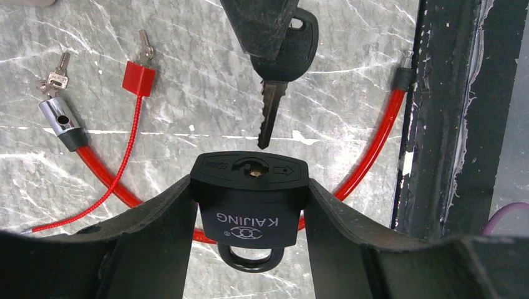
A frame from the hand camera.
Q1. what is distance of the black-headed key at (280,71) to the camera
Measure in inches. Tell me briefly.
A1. The black-headed key at (280,71) appears at a camera distance of 4.2 in.

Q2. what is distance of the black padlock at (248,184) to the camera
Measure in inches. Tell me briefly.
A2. The black padlock at (248,184) appears at a camera distance of 4.8 in.

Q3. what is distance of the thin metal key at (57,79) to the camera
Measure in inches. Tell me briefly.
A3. The thin metal key at (57,79) appears at a camera distance of 12.0 in.

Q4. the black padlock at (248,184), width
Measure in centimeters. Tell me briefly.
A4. The black padlock at (248,184) has a width of 4.9 cm.

